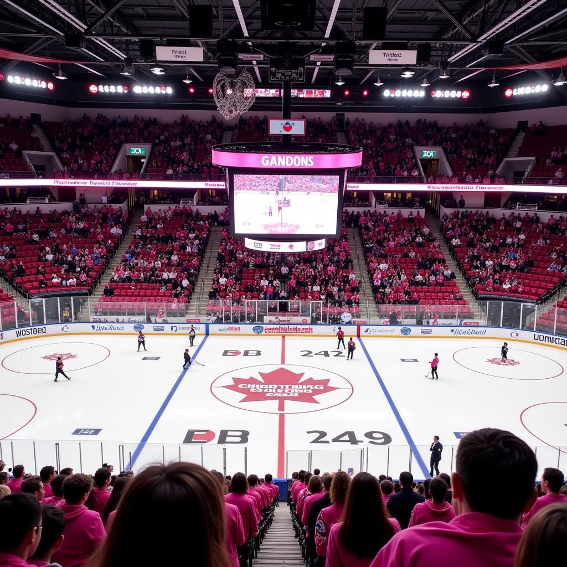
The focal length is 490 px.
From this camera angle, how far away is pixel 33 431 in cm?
1481

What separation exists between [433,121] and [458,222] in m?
10.8

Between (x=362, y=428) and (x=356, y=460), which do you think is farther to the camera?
(x=362, y=428)

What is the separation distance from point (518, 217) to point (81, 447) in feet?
106

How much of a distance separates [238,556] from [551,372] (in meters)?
19.0

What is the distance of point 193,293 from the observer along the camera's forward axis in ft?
96.8

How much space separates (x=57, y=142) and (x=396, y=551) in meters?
41.4

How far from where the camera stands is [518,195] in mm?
37188

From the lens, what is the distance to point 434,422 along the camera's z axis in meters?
15.7

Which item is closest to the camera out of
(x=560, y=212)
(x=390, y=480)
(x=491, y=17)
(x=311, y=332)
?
(x=390, y=480)

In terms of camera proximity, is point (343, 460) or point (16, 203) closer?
point (343, 460)

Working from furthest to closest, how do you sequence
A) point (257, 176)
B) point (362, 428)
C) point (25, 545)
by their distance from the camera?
point (257, 176) → point (362, 428) → point (25, 545)

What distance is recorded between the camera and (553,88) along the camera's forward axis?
109ft

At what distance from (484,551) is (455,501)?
42cm

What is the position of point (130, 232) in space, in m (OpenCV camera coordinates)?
(-11.17, -3.74, 35.75)

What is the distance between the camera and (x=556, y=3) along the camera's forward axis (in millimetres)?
17562

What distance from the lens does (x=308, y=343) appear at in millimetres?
25172

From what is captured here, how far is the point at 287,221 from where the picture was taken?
1877 centimetres

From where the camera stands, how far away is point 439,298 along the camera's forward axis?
1121 inches

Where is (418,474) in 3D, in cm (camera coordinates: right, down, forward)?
(332, 470, 1208)

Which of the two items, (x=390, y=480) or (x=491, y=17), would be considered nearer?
(x=390, y=480)

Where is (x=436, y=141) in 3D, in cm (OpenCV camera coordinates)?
(1234, -1149, 3966)

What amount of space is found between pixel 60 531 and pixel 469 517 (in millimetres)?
2259
